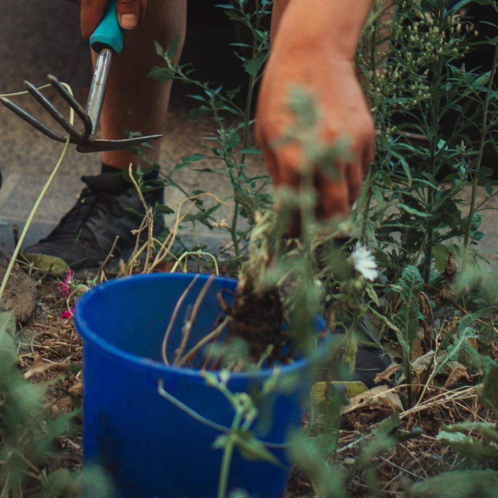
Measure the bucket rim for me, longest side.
0.24 metres
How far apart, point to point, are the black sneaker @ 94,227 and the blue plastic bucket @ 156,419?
0.80 metres
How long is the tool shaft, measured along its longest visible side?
0.11 metres
